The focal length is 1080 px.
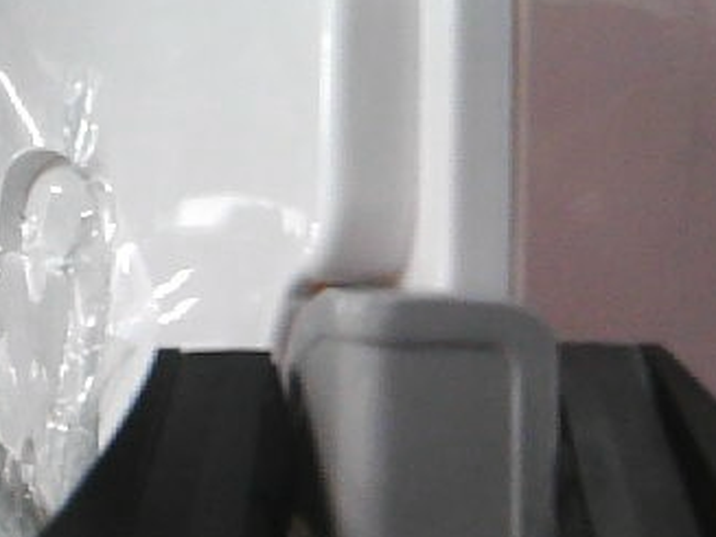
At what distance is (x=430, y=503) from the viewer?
0.097m

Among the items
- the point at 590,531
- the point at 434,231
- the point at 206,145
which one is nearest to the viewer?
the point at 590,531

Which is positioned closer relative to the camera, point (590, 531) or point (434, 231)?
point (590, 531)

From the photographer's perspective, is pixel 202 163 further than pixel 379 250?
Yes

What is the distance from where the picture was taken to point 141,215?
18.0 centimetres

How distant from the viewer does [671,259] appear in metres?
0.167

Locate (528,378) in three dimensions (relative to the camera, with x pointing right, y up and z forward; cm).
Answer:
(1.5, -1.0, 9.7)

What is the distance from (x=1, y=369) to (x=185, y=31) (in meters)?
0.109

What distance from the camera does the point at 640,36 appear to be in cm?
15.7

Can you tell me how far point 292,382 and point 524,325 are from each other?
0.086ft

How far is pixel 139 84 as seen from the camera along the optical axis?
184mm

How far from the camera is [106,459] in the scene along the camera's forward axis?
96 millimetres

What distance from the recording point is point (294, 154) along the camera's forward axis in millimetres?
136

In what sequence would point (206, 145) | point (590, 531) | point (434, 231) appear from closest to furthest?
point (590, 531) → point (434, 231) → point (206, 145)

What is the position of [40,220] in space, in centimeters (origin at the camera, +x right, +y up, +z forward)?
(-6.4, 1.0, 22.3)

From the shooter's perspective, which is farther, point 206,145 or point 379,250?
point 206,145

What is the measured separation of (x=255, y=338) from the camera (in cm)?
14.3

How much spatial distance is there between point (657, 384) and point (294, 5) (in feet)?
0.223

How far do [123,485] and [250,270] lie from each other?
55 mm

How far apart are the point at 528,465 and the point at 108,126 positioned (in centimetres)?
12.3

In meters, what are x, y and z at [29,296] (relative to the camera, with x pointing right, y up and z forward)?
(-0.068, -0.005, 0.230)

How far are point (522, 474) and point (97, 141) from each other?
0.417 ft

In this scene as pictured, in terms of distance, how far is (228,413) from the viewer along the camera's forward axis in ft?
0.326
